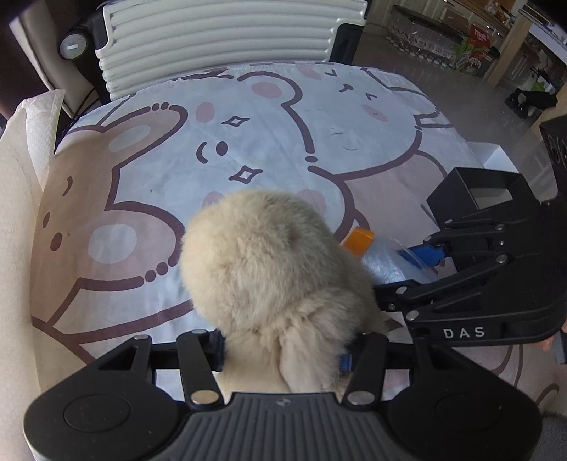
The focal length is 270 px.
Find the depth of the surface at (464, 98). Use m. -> 0.859 m
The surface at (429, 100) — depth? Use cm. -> 42.7 cm
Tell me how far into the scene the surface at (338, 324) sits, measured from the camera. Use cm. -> 10.5 cm
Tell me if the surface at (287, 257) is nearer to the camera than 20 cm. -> yes
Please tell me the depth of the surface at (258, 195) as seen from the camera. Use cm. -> 12.6 cm
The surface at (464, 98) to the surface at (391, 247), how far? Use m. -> 1.289 m
